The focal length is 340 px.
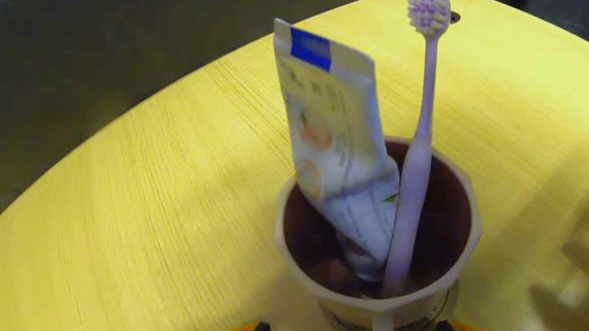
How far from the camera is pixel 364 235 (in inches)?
4.95

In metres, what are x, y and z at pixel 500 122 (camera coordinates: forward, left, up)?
(0.241, -0.175, 0.045)

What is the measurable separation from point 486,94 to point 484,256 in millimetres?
179

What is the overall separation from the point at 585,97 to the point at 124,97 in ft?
1.71

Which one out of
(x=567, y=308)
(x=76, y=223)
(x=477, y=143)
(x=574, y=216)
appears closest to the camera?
(x=567, y=308)

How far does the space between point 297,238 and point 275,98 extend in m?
0.22

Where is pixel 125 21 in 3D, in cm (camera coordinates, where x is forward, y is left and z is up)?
(28.1, 18.3, 16.9)

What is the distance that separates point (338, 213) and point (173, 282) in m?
0.16

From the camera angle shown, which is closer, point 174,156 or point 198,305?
point 198,305

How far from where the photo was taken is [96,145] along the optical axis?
0.35 meters

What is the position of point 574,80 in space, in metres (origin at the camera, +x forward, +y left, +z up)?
(0.253, -0.297, 0.114)

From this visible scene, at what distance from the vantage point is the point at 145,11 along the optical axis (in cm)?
28.5

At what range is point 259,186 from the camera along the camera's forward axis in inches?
10.16

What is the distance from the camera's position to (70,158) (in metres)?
0.35

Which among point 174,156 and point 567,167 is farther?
point 174,156

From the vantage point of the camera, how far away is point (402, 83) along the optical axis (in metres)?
0.30

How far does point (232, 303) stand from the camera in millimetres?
201

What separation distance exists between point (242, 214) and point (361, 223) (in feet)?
0.45

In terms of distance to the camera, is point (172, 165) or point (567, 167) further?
point (172, 165)

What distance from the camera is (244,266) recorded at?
21.7cm

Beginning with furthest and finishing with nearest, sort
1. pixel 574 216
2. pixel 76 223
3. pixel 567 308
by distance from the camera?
pixel 76 223, pixel 574 216, pixel 567 308

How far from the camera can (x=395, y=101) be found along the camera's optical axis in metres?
0.28
